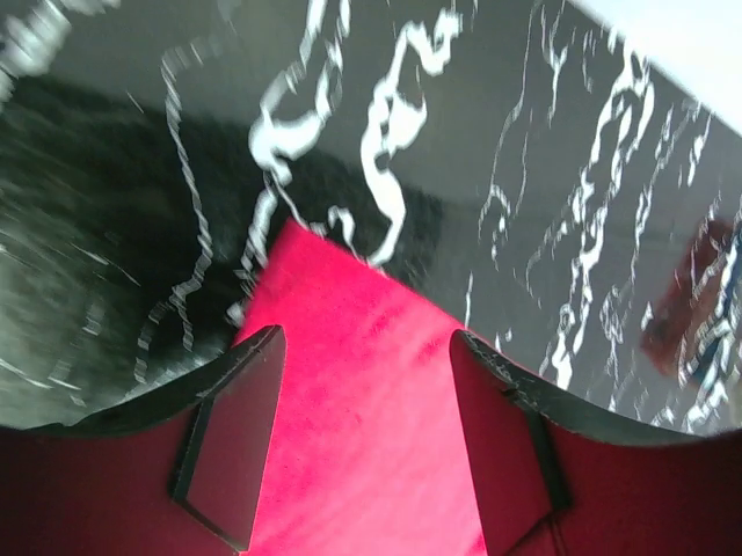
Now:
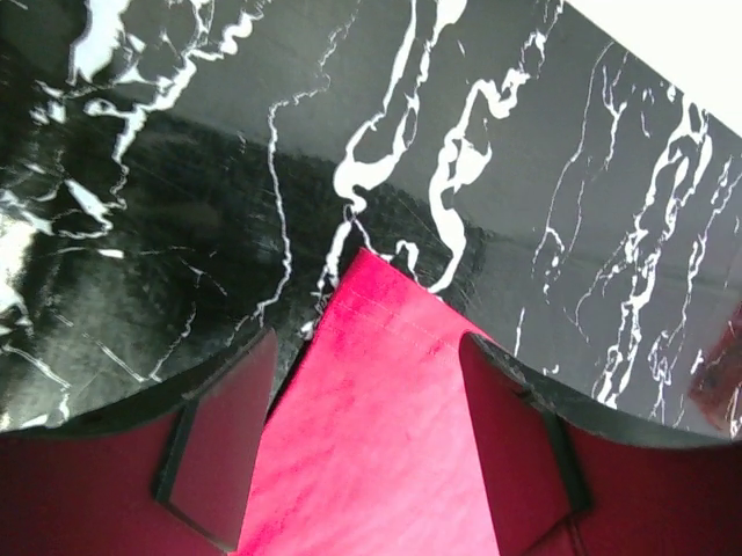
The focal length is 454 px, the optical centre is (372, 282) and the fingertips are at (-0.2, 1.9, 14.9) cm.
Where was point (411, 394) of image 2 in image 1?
[357, 374]
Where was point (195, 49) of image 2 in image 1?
[71, 2]
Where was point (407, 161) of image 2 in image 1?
[333, 122]
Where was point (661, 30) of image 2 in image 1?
out of view
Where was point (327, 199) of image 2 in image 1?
[244, 168]
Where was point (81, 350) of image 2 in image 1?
out of view
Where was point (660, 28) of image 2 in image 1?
out of view
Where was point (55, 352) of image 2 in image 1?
out of view
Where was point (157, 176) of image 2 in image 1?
[34, 152]
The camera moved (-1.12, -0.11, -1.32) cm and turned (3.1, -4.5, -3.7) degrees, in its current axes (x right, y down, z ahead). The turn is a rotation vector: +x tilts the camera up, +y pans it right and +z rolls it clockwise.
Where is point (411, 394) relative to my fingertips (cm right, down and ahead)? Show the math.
In image 1: (357, 374)
Lens distortion: small
Without the rotation = (357, 374) rotated by (-3.1, 4.5, 3.7) degrees = (386, 400)
Disparity in x = 386 − 411 = -25 px
Pixels from centre = 386 − 372 = 14 px
Depth = (focal length × move right − pixels from centre × move ahead) ÷ disparity = (454 × (-1.12) − 14 × (-1.32)) ÷ (-25) = (-508.48 − (-18.48)) ÷ (-25) = -490 ÷ (-25) = 19.6 cm
Right of the camera = (x − centre x) × depth ÷ focal length = (411 − 372) × 19.6 ÷ 454 = 1.7 cm
Down from the camera = (y − centre y) × depth ÷ focal length = (394 − 282) × 19.6 ÷ 454 = 4.8 cm
Offset = (right, down, depth) − fingertips = (1.7, 4.8, 19.6) − (-0.2, 1.9, 14.9) = (1.9, 2.9, 4.7) cm
Would closing now pinch that exact spot? no
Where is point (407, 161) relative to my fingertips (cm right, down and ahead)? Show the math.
In image 1: (333, 122)
Lens distortion: small
Without the rotation = (333, 122) rotated by (-3.1, 4.5, 3.7) degrees = (379, 149)
Disparity in x = 379 − 407 = -28 px
Pixels from centre = 379 − 372 = 7 px
Depth = (focal length × move right − pixels from centre × move ahead) ÷ disparity = (454 × (-1.12) − 7 × (-1.32)) ÷ (-28) = (-508.48 − (-9.24)) ÷ (-28) = -499.24 ÷ (-28) = 17.8 cm
Right of the camera = (x − centre x) × depth ÷ focal length = (407 − 372) × 17.8 ÷ 454 = 1.4 cm
Down from the camera = (y − centre y) × depth ÷ focal length = (161 − 282) × 17.8 ÷ 454 = -4.7 cm
Offset = (right, down, depth) − fingertips = (1.4, -4.7, 17.8) − (-0.2, 1.9, 14.9) = (1.6, -6.6, 2.9) cm
Would closing now pinch that exact spot? no
